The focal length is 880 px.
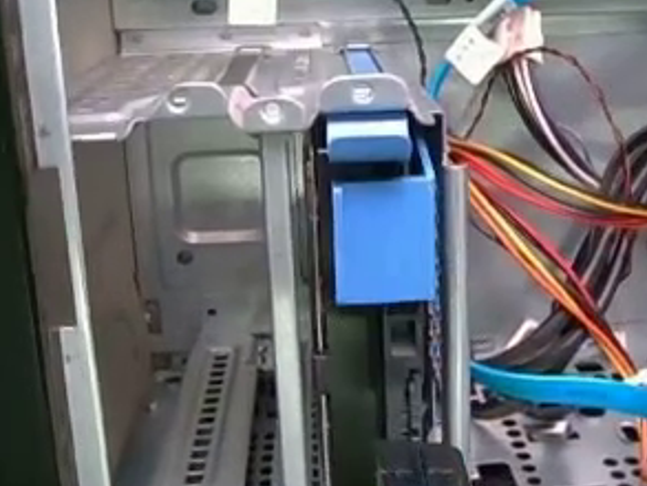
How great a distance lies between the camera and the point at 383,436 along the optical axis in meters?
0.199

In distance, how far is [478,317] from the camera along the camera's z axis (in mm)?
350

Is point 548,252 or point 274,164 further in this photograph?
point 548,252

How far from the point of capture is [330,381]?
0.194 meters

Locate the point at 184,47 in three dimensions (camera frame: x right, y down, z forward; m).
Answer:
(-0.051, -0.071, 0.315)

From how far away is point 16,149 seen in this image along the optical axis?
0.519 feet

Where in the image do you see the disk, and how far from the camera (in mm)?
(383,213), 178 mm

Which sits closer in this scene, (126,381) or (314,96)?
(314,96)

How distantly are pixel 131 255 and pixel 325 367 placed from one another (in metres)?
0.157

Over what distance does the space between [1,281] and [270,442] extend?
13.2cm

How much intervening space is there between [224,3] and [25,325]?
0.171 metres

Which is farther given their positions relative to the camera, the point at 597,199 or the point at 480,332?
the point at 480,332

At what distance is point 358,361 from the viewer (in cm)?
19.3

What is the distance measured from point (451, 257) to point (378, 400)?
3.5cm

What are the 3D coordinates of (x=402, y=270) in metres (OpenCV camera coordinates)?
(0.017, 0.005, 0.182)

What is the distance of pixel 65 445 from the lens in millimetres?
180

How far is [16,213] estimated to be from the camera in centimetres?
16.0

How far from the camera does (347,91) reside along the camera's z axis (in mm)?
168
